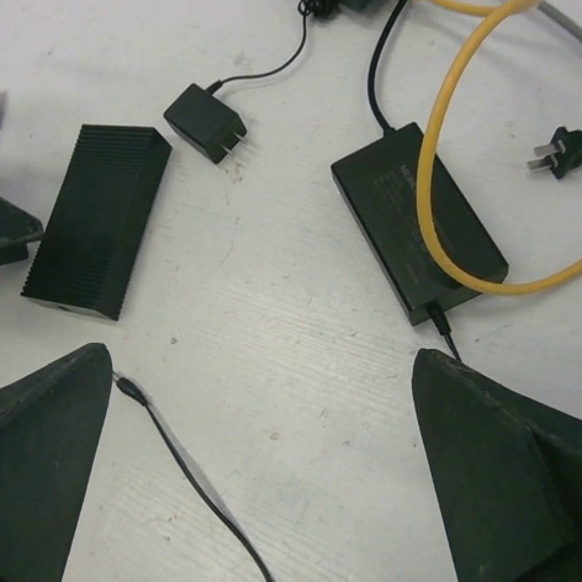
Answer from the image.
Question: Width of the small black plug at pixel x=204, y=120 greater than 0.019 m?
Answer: yes

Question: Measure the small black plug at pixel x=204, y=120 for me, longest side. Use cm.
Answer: about 5.4 cm

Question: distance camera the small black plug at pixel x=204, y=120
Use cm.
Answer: about 37.6 cm

